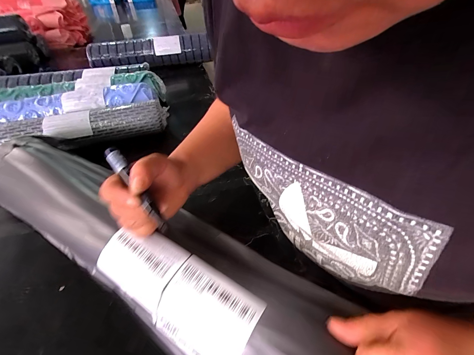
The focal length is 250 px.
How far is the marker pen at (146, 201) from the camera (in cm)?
27.0
